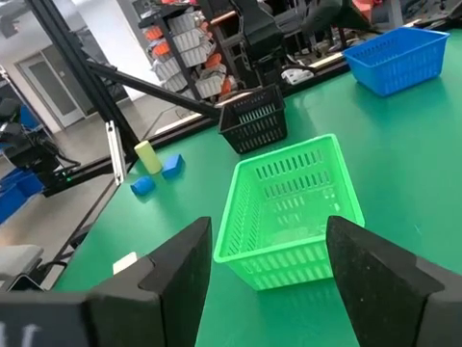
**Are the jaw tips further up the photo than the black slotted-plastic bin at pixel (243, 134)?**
No.

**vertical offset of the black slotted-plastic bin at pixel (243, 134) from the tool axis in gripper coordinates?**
53 millimeters down.

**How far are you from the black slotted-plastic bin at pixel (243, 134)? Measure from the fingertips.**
372 millimeters.

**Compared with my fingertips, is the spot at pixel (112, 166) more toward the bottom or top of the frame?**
Top.

